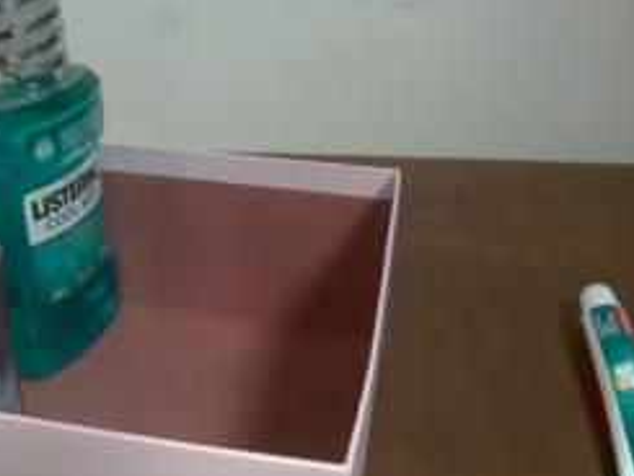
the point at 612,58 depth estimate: 23.8 inches
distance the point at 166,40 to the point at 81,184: 10.3 inches
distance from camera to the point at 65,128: 13.3 inches
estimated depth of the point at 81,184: 14.1 inches
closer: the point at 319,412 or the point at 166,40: The point at 319,412
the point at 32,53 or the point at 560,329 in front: The point at 32,53
